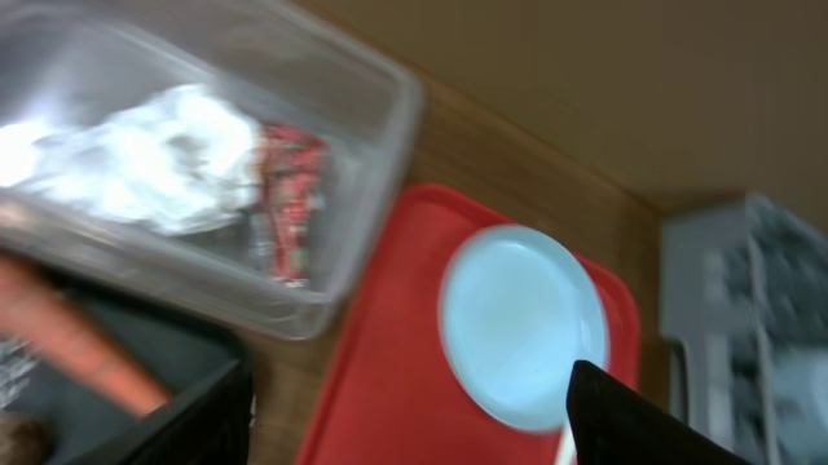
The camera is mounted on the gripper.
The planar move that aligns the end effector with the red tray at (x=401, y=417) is 10 mm left and 208 mm down.
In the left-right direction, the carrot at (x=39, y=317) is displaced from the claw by 218 mm left.
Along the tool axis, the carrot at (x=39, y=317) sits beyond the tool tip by 125 mm.
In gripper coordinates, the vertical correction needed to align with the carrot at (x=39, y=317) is 78 mm down.
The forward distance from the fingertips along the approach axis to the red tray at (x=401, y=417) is 165 mm.
